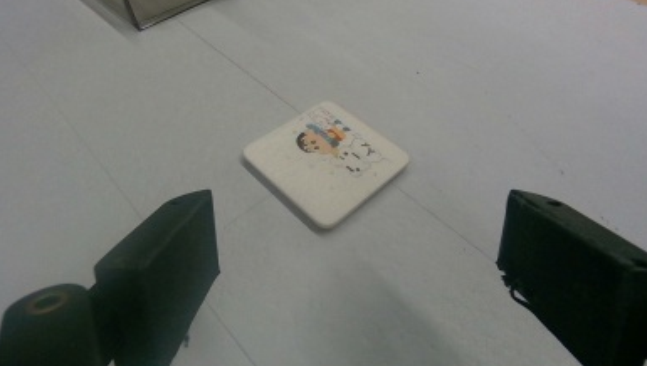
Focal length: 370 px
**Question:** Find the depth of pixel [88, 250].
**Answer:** 14cm

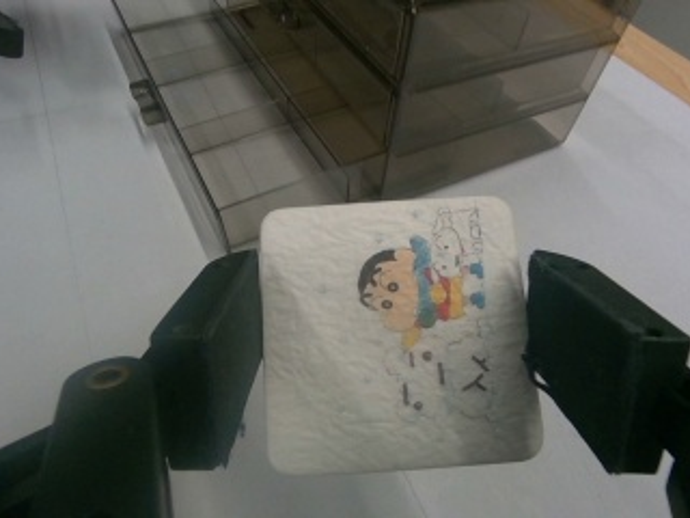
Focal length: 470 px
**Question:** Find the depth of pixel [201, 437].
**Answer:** 7cm

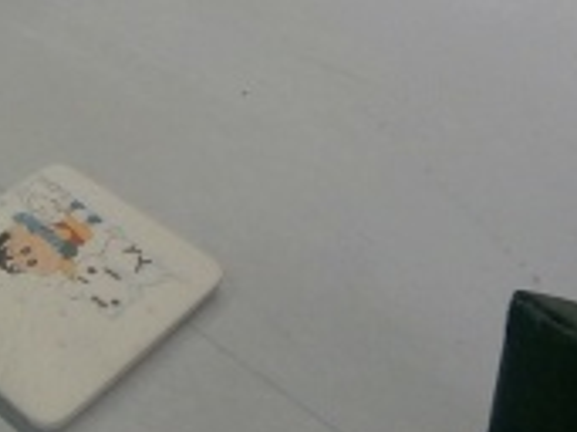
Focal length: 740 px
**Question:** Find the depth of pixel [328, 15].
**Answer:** 27cm

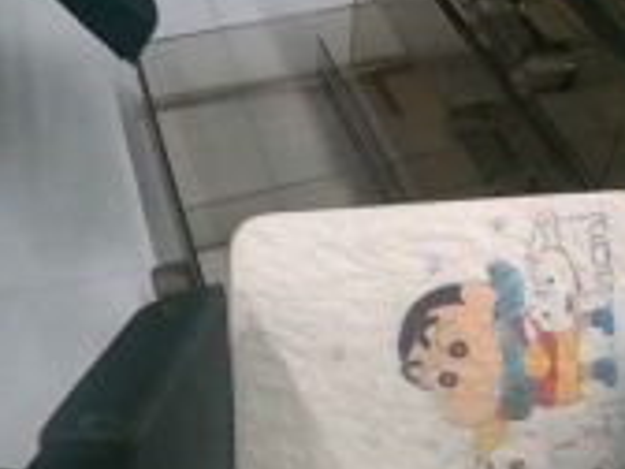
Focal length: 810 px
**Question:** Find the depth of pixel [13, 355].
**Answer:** 23cm

